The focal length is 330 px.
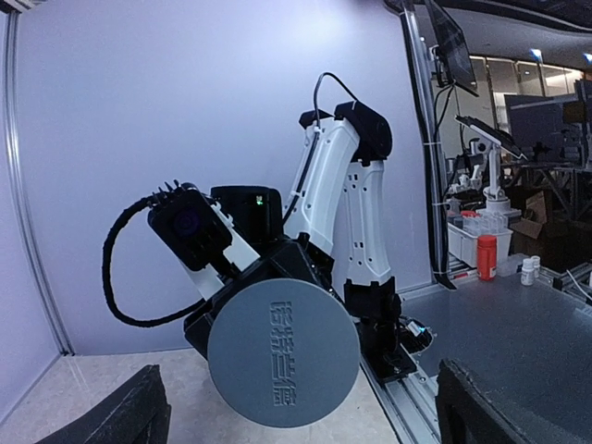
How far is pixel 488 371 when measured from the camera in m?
0.423

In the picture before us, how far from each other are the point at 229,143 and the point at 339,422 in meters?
0.567

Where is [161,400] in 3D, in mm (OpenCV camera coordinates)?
(-44, 58, 89)

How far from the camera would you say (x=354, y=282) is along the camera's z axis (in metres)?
0.509

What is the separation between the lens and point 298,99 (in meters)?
0.678

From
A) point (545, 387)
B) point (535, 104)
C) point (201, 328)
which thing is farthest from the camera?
point (535, 104)

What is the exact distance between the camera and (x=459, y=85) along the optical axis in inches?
23.36

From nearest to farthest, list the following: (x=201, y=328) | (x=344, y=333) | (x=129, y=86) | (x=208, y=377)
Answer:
(x=344, y=333) < (x=201, y=328) < (x=208, y=377) < (x=129, y=86)

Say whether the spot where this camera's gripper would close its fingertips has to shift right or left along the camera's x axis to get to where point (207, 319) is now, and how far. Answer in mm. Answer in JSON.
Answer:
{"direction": "left", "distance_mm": 56}

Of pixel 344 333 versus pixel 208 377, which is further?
pixel 208 377

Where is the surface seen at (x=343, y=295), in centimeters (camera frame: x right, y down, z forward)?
(7.8, 12.3, 53.9)

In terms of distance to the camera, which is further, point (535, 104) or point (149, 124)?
point (535, 104)

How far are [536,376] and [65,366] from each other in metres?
0.952

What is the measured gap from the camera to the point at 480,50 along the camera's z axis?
11.553ft

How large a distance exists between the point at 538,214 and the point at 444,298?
2573 mm

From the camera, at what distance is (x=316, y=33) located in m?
0.654

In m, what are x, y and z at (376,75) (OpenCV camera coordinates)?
(0.184, -0.339, 0.688)

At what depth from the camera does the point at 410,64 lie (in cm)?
68.7

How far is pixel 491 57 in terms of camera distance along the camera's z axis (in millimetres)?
3549

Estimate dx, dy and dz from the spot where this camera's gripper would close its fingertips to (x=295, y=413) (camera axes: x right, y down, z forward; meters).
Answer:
(-0.002, 0.015, 0.006)

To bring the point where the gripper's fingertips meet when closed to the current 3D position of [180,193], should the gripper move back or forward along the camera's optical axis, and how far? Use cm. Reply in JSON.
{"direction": "forward", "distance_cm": 8.3}

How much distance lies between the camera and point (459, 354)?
485 mm

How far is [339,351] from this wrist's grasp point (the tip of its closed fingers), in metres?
0.018

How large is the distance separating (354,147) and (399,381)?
1.207 ft

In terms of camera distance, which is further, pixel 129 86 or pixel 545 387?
pixel 129 86

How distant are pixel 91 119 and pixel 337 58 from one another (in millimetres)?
581

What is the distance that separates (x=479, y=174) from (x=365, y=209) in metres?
0.928
